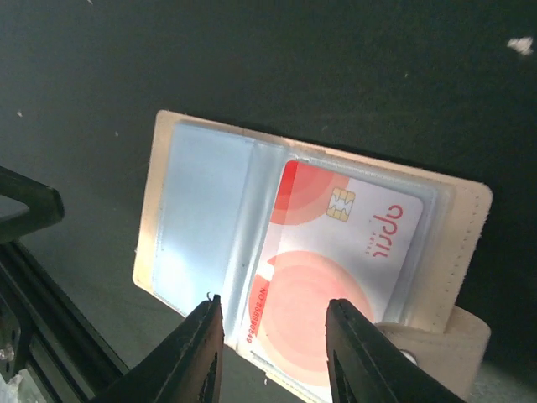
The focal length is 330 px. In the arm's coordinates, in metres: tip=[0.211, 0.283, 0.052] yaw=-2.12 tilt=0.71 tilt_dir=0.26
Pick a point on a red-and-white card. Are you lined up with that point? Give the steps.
Red-and-white card: pixel (336, 252)
Going straight down, the gripper lands at: (325, 289)
Offset right in the picture ≈ 0.005 m
Offset up in the picture ≈ 0.015 m
Picture right, in the arm's axes = (cos(yaw), sin(yaw)) = (cos(-2.12), sin(-2.12)) = (-0.522, -0.853)
Picture up, in the arm's axes = (-sin(yaw), cos(yaw)) = (0.853, -0.522)
Move = offset right × picture right + offset up × picture up = 0.005 × (-0.522, -0.853) + 0.015 × (0.853, -0.522) = (0.010, -0.012) m
Goal = tip + move = (0.211, 0.283) + (0.010, -0.012) = (0.221, 0.271) m
Distance to move = √(0.010² + (-0.012)²) = 0.016 m
Lined up (within 0.02 m)? 0.016 < 0.02, so yes
